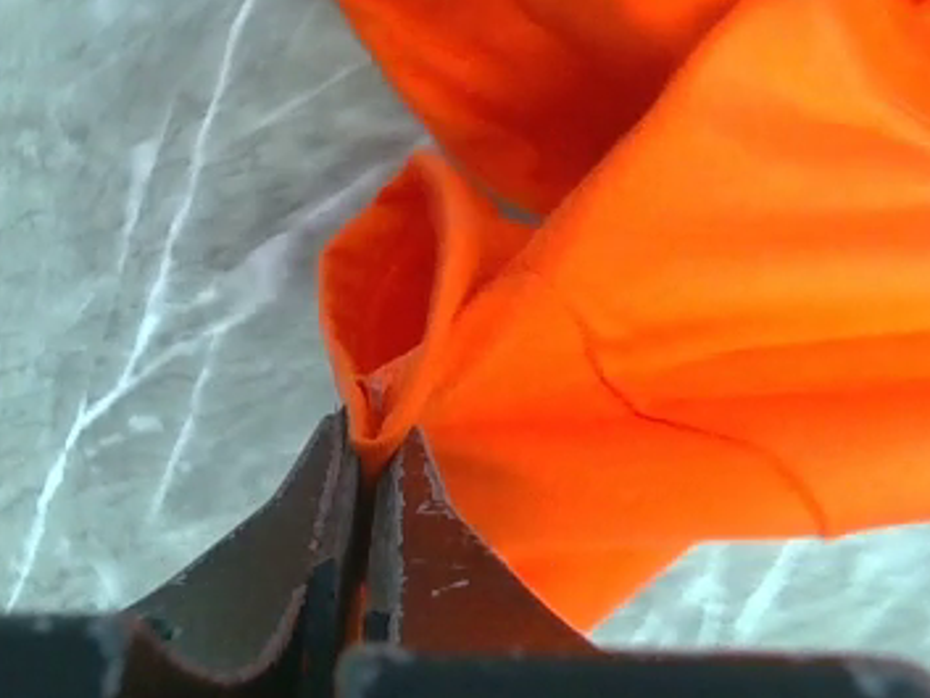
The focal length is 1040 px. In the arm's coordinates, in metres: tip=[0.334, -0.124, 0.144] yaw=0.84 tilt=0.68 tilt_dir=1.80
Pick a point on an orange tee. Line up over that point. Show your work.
Orange tee: pixel (841, 285)
Spot straight below the gripper: (174, 223)
Offset right in the image ≈ 0.114 m
Offset up in the image ≈ 0.004 m
Image right, in the arm's axes = (cos(yaw), sin(yaw)) = (cos(0.84), sin(0.84)) = (0.667, 0.745)
Image up, in the arm's axes = (-sin(yaw), cos(yaw)) = (-0.745, 0.667)
Move = offset right · image right + offset up · image up = 0.114 · (0.667, 0.745) + 0.004 · (-0.745, 0.667) = (0.073, 0.088) m
New position = tip + move = (0.334, -0.124) + (0.073, 0.088) = (0.407, -0.036) m
Length of the move = √(0.073² + 0.088²) = 0.114 m
Lined up before moving (within 0.02 m)? 0.114 ≥ 0.02, so no
